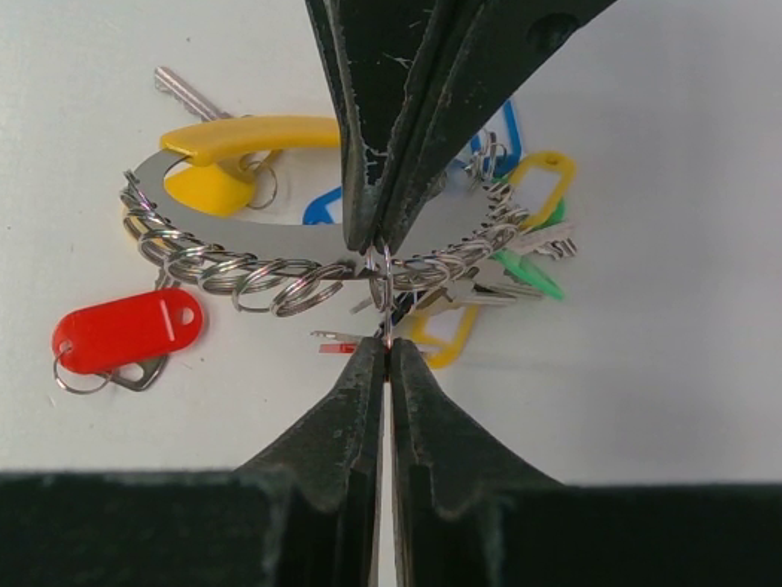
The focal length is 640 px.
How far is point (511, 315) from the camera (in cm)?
26.2
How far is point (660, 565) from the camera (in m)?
0.031
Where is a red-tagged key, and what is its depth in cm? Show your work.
Location: (113, 334)
Edge pixels: (119, 299), (135, 363)
Size in the image = sqrt((135 - 119)**2 + (363 - 299)**2) = 66 px
Actual size ~ 2.2 cm
Distance from the camera = focal length * actual size / size in the image = 640 * 2.2 / 66 = 21.3 cm
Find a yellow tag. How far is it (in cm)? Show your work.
Location: (539, 178)
Edge pixels: (514, 171), (559, 201)
Size in the image = sqrt((559 - 514)**2 + (201 - 171)**2) = 54 px
Actual size ~ 2.2 cm
Distance from the camera = focal length * actual size / size in the image = 640 * 2.2 / 54 = 26.1 cm
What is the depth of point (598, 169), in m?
0.280
